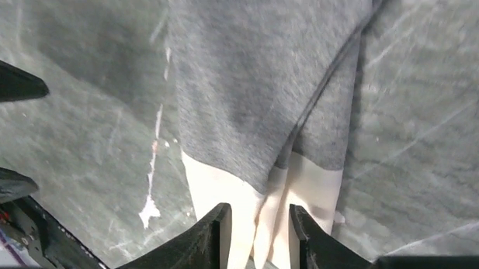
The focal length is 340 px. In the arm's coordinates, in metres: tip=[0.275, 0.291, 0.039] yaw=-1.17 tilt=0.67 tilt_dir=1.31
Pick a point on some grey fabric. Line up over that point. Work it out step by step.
Grey fabric: pixel (258, 35)
Where the gripper would land: (280, 193)
Error right in the image: about -0.010 m
Error up in the image: about 0.072 m
Image right, in the arm's axes = (cos(yaw), sin(yaw)) = (cos(-1.17), sin(-1.17)) = (0.390, -0.921)
Image up, in the arm's axes = (-sin(yaw), cos(yaw)) = (0.921, 0.390)
Move = error right * image right + error up * image up = -0.010 * (0.390, -0.921) + 0.072 * (0.921, 0.390) = (0.062, 0.037) m
Goal = tip + move = (0.275, 0.291) + (0.062, 0.037) = (0.337, 0.328) m
Distance to move = sqrt(0.062^2 + 0.037^2) = 0.072 m
Lined up already (within 0.02 m)? 0.072 >= 0.02, so no
